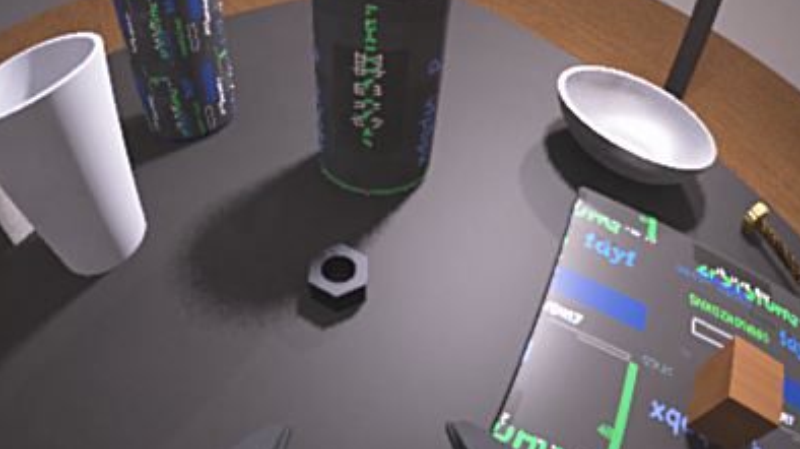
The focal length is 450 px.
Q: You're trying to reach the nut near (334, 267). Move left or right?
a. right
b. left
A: b
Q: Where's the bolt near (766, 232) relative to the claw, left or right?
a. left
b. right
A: b
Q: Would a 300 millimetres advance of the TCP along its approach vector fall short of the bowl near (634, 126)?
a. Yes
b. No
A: b
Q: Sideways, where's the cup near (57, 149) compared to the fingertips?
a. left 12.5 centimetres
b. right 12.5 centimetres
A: a
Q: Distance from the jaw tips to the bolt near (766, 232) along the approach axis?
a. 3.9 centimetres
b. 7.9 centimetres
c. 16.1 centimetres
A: b
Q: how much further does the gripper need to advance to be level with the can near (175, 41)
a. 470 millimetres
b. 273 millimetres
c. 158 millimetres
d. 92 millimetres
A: d
